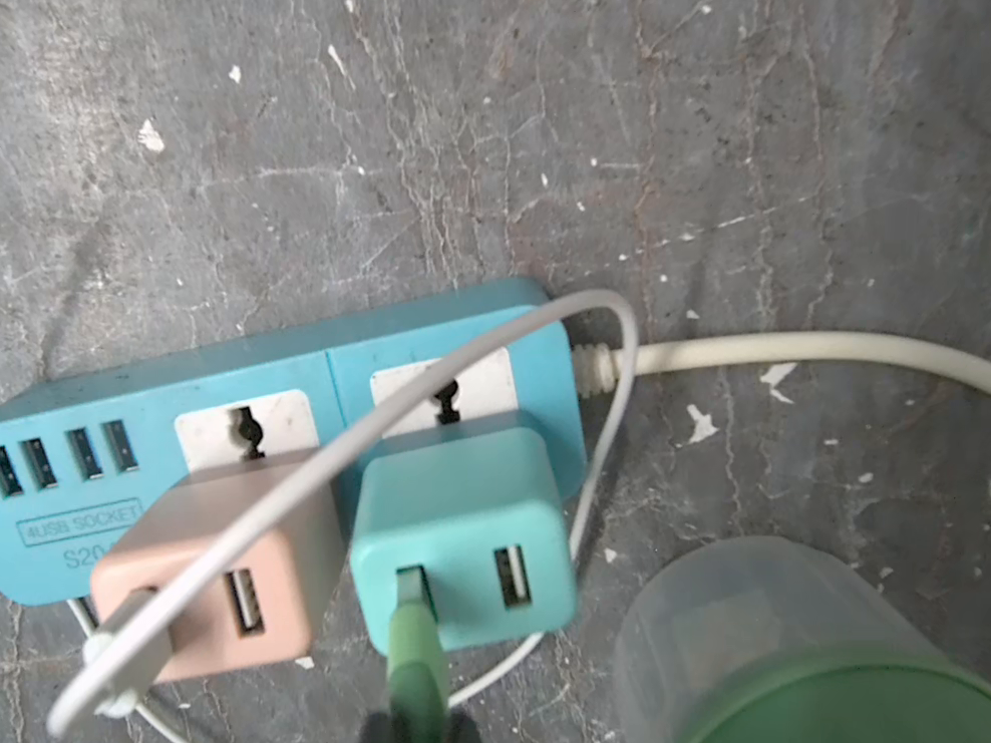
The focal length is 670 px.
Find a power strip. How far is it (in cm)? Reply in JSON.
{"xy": [62, 466], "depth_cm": 16.6}
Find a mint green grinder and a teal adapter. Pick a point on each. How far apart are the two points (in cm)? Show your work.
Mint green grinder: at (811, 733), depth ≈ 13.3 cm
Teal adapter: at (457, 512), depth ≈ 12.1 cm
Offset in the image plane ≈ 8.3 cm
Depth offset = 13.3 − 12.1 = 1.2 cm
Total distance = √(offset in the image plane² + depth offset²) = √(8.3² + 1.2²) = 8.4 cm
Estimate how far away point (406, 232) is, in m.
0.179
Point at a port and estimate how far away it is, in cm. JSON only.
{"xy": [511, 567], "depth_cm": 12.1}
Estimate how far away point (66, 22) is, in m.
0.167
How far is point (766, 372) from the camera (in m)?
0.187
